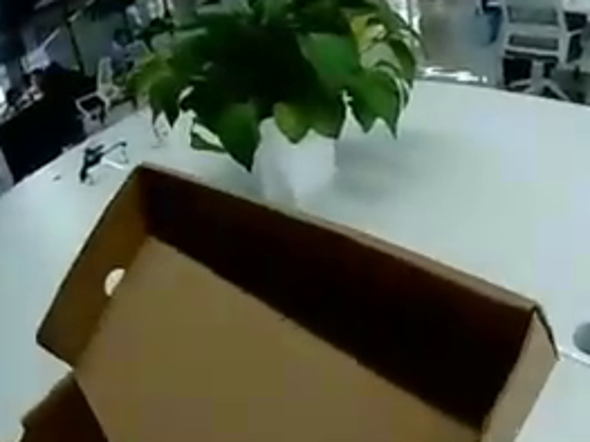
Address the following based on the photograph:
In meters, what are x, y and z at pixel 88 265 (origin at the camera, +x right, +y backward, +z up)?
(-0.151, -0.320, -0.024)

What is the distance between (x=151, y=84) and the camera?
1.937ft

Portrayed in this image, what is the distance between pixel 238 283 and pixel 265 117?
346 millimetres

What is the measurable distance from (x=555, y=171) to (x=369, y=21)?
314 millimetres

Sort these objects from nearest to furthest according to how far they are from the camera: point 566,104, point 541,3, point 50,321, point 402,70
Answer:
point 50,321
point 402,70
point 566,104
point 541,3

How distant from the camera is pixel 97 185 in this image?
3.374 ft

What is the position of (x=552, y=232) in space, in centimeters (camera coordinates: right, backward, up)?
(27.1, -44.9, -0.5)

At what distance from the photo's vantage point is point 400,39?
595 mm

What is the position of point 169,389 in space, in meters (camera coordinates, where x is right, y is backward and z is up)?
(-0.072, -0.240, -0.086)

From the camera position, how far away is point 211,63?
0.52 m

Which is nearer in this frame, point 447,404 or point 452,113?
point 447,404

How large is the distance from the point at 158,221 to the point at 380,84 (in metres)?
0.32

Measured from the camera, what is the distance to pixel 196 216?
289 mm

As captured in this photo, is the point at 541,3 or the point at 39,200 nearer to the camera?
the point at 39,200

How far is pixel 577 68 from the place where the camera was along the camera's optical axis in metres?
2.63

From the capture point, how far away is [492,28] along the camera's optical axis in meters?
4.15

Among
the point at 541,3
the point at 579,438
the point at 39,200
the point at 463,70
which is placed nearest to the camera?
the point at 579,438

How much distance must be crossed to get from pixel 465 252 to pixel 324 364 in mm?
317

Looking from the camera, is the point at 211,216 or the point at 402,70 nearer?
the point at 211,216

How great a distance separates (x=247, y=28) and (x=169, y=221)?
0.28m

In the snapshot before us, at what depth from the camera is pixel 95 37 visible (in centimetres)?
580.7

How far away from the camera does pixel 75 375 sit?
31.7 centimetres

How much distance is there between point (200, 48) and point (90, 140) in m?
1.23
